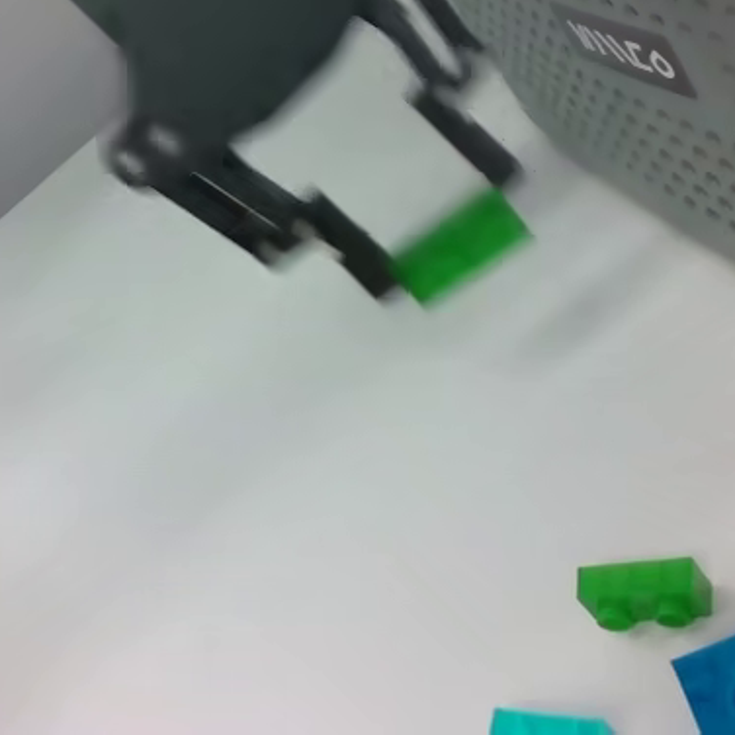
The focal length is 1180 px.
What's the depth of the green block seen at (667, 593) in this frame? I need it in centimetres. Round it.
30 cm
Could a parallel gripper set to 3 cm close around the green block seen at (667, 593)?
yes
How long is the green block seen at (667, 593) physically? I need it in centimetres. Round it.
3 cm
